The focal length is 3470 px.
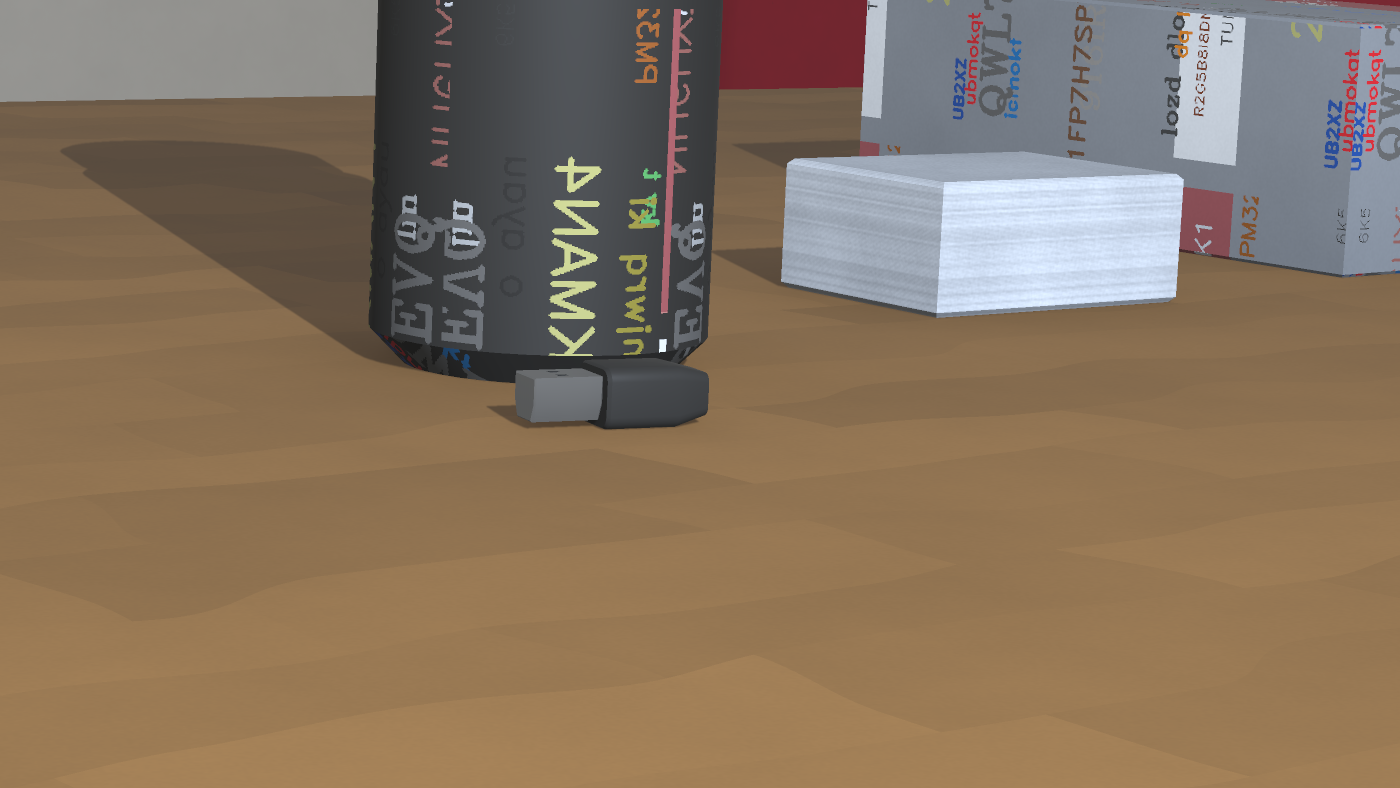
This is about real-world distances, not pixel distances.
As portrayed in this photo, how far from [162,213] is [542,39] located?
261 millimetres

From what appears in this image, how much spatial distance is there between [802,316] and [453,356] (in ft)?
0.392

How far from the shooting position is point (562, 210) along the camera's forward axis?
589 mm

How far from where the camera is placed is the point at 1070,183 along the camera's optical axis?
0.721 meters

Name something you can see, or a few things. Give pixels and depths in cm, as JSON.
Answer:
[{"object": "plug", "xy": [614, 393], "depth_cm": 55.5}]

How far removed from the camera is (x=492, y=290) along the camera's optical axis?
0.591 m

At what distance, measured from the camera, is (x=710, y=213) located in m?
0.613

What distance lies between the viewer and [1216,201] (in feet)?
2.722

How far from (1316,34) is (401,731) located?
48.3cm

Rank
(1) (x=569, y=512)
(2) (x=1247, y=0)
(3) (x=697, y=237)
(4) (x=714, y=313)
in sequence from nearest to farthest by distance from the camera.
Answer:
(1) (x=569, y=512) → (3) (x=697, y=237) → (4) (x=714, y=313) → (2) (x=1247, y=0)

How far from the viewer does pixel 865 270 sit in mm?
720

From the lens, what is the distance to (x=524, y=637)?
41.3 centimetres

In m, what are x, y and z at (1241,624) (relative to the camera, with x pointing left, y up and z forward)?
(-0.068, -0.029, 0.438)

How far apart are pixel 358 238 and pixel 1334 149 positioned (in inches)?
8.89

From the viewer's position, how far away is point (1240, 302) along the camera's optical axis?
2.465 feet

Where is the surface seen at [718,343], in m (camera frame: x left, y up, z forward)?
(-0.004, 0.010, 0.657)

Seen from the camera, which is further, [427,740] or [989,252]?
[989,252]

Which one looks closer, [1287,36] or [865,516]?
[865,516]
